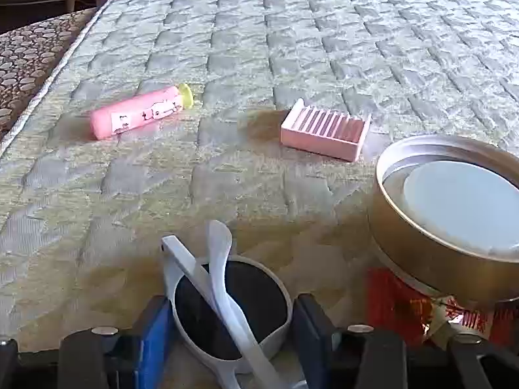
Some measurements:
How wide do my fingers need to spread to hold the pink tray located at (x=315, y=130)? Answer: Around 4.3 cm.
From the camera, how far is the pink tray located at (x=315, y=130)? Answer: Around 25.3 cm.
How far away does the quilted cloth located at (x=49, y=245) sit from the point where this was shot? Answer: Around 20.0 cm.
